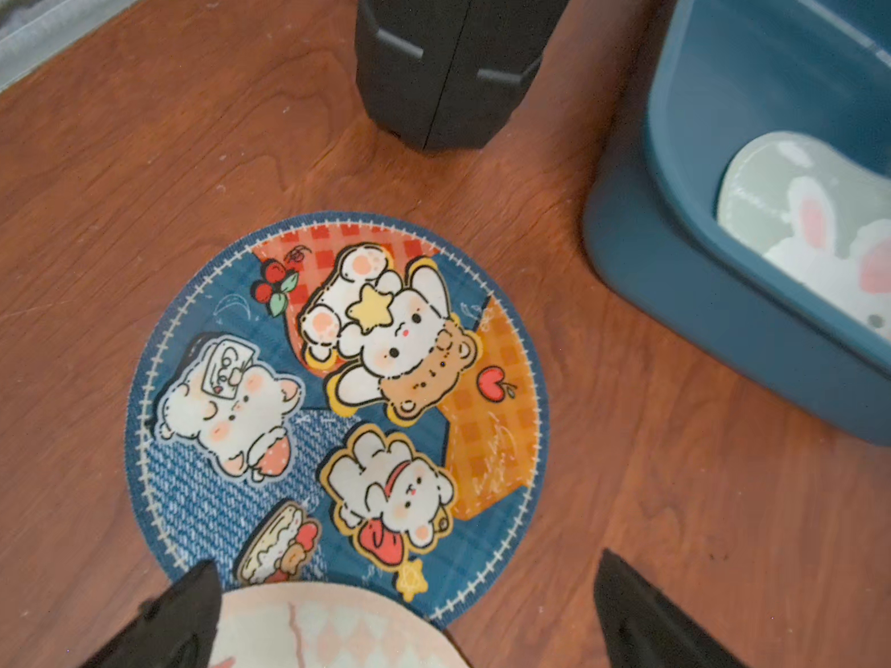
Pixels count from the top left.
**Question:** Report fingertip-to-blue cartoon coaster at (337, 434) range. Reply in plain English.
**Answer:** From the fingertips, the distance to the blue cartoon coaster at (337, 434) comes to 0.080 metres.

